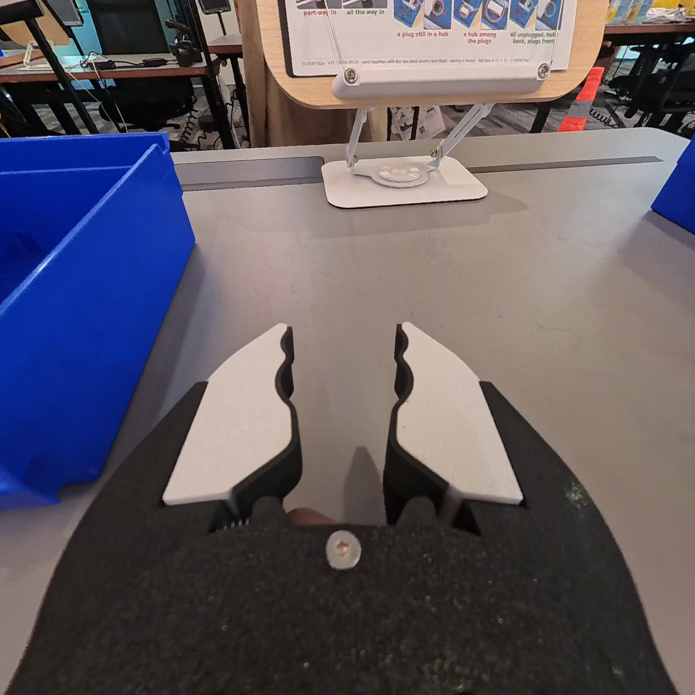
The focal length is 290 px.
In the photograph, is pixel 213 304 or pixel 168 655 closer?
pixel 168 655

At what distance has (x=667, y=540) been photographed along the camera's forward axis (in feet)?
0.49

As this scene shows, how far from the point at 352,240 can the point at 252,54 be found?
1.34m

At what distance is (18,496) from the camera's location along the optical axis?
0.13m

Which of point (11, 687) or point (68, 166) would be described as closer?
point (11, 687)

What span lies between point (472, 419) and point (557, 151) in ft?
2.21

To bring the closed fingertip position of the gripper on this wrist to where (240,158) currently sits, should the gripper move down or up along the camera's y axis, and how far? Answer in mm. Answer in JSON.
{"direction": "up", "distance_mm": 325}

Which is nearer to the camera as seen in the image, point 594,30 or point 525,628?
point 525,628

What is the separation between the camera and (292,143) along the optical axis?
1.40m

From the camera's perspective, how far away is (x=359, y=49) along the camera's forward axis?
0.27 m

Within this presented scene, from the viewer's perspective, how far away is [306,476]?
171mm

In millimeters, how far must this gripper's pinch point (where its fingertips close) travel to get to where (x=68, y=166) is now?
333

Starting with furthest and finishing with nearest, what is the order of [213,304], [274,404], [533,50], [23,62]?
1. [23,62]
2. [533,50]
3. [213,304]
4. [274,404]

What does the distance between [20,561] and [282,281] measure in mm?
246

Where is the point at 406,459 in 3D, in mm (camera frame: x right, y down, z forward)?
(14, 26, 69)

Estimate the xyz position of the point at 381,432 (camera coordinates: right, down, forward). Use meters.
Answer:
(0.022, 0.054, 0.188)

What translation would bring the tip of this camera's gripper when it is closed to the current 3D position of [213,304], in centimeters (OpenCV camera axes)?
(-12.3, -3.0, 12.6)

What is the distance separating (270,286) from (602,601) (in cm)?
28.4

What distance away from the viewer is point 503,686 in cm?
3.6

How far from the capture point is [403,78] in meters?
0.27

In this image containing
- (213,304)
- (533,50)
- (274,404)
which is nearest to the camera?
(274,404)

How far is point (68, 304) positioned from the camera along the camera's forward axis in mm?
147

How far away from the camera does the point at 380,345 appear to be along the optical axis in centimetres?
23.5

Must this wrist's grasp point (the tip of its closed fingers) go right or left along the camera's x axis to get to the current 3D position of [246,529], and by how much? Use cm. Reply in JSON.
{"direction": "left", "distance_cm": 1.7}

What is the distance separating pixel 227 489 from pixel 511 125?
14.133 ft

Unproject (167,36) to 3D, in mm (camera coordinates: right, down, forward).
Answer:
(-1397, -2407, 2258)

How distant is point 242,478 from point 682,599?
209mm
